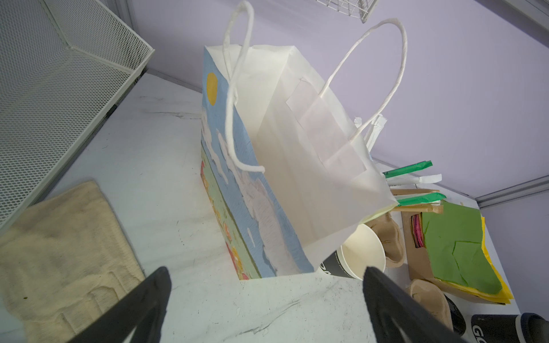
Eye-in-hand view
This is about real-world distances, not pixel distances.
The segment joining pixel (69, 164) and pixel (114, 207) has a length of 4.4 inches.
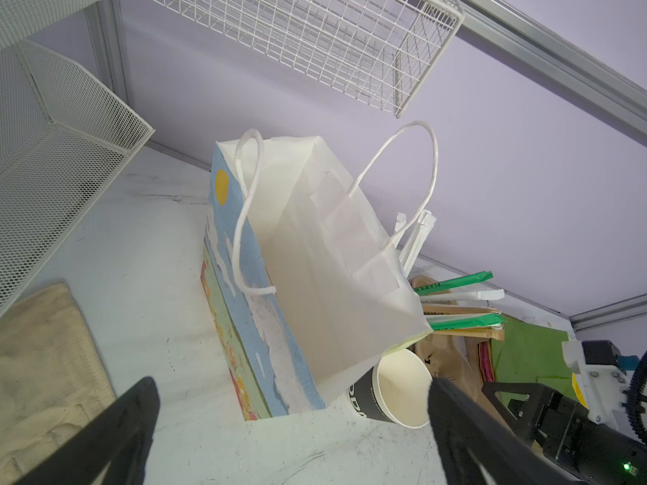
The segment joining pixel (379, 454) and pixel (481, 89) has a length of 20.3 inches.
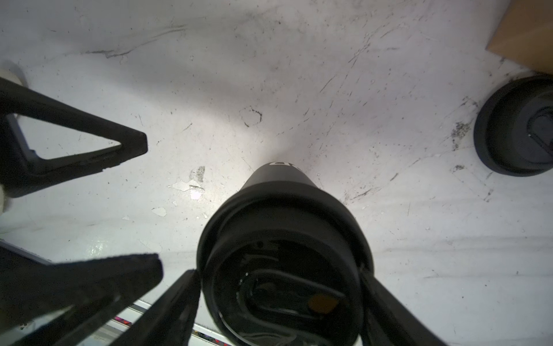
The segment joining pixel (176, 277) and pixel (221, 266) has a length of 8.7 inches.
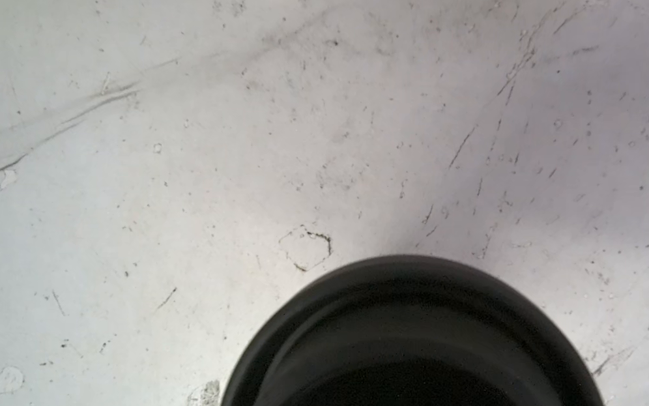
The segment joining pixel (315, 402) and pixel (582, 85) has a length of 7.1 inches.
